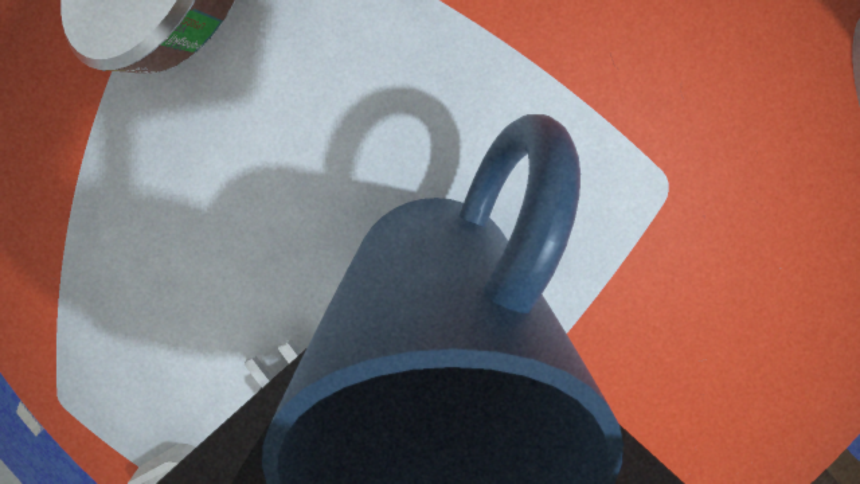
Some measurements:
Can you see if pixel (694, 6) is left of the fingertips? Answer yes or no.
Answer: no
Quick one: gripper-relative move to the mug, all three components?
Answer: 5 mm to the right; 52 mm up; 75 mm back
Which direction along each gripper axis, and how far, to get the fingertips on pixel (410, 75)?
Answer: 4 mm to the left; 104 mm up; 26 mm forward
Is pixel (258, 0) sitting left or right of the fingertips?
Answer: left
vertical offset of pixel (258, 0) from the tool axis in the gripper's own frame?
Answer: 141 mm up
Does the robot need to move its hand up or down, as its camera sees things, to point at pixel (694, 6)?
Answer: up
